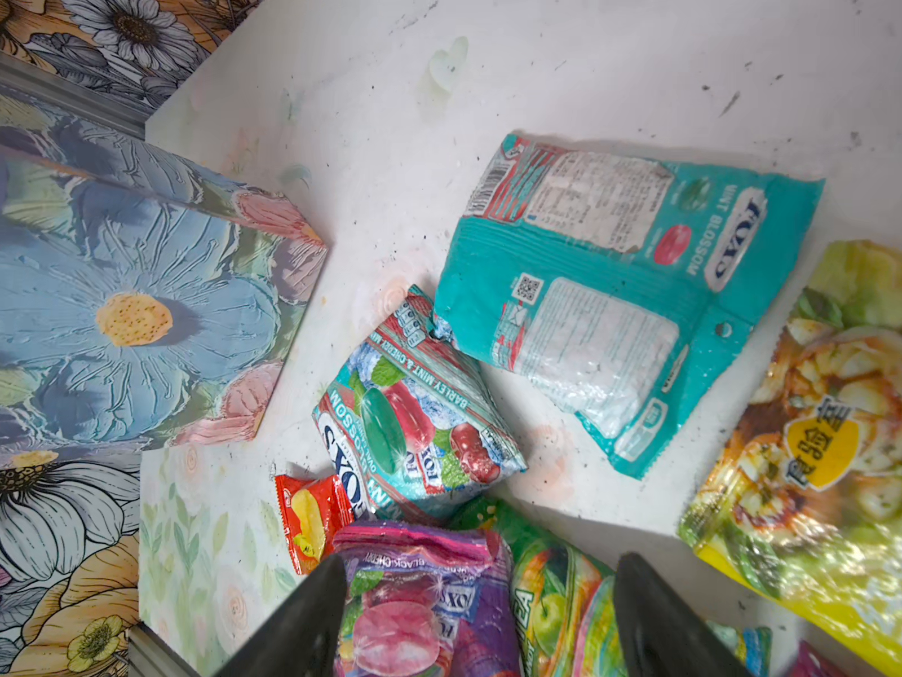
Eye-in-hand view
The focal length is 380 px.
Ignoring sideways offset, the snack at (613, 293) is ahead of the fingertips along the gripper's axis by 9.3 cm.
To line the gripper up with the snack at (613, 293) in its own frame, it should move 5.5 cm to the right and 3.7 cm up.
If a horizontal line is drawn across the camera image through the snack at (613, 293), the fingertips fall below it.
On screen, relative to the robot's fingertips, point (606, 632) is lower.
